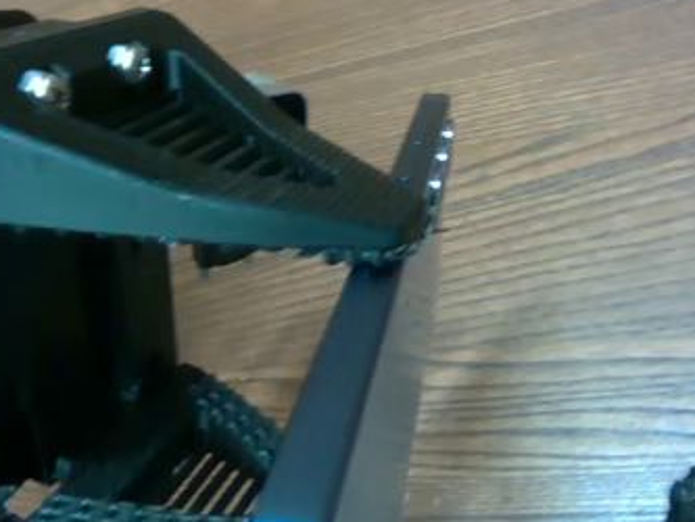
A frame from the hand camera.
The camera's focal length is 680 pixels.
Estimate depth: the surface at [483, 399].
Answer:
approximately 298 mm
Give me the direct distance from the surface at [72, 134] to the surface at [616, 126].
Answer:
approximately 310 mm
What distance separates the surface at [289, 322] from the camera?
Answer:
approximately 354 mm
